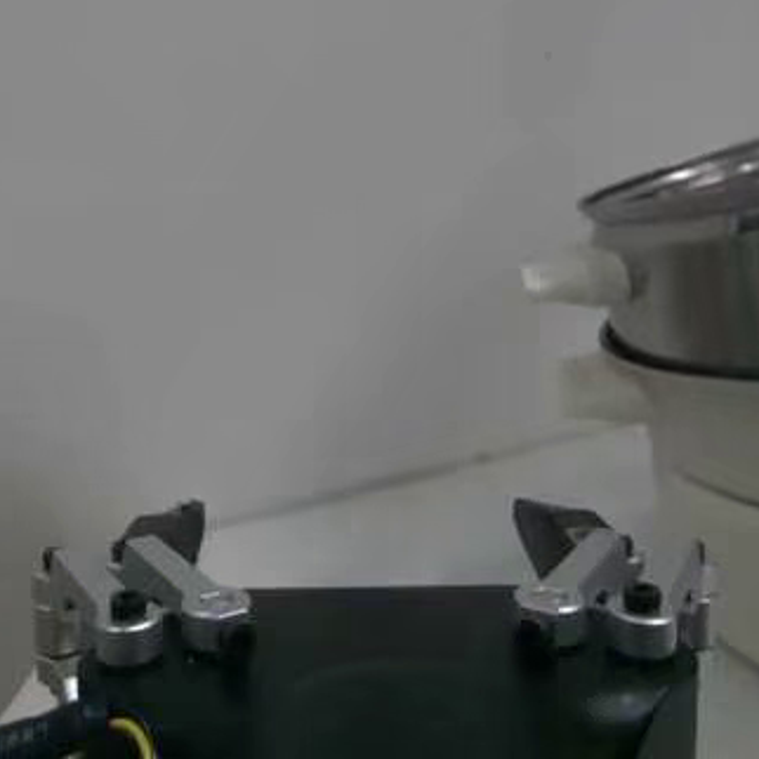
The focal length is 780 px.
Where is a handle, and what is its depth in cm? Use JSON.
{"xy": [583, 279], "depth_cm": 35.4}
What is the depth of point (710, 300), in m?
0.30
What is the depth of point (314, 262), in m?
0.67
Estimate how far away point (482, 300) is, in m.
0.67
